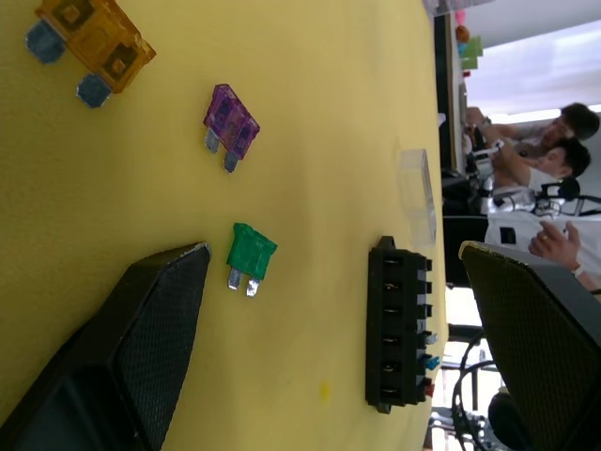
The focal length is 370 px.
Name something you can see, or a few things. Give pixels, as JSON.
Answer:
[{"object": "clear cover", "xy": [417, 187]}]

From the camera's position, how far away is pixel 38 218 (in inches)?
2.36

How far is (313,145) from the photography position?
0.158 metres

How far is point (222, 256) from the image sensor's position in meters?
0.103

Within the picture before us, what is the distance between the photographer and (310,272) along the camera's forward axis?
15.3 centimetres

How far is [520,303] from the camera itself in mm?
73

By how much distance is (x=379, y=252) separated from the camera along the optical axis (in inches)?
8.81

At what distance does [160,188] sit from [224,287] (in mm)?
34

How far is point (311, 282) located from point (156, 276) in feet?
0.300

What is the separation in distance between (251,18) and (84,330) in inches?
4.08

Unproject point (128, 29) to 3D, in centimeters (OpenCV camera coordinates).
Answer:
(-3.4, -3.9, 7.2)

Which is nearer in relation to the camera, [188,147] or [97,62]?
[97,62]

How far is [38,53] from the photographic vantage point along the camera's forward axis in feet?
0.200

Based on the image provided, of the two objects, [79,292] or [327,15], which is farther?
[327,15]

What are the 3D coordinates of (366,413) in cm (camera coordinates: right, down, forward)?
(4.0, 11.3, 21.9)

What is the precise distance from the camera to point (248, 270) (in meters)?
0.111

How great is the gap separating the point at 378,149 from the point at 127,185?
21.0 centimetres

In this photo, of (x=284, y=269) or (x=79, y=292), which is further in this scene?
(x=284, y=269)
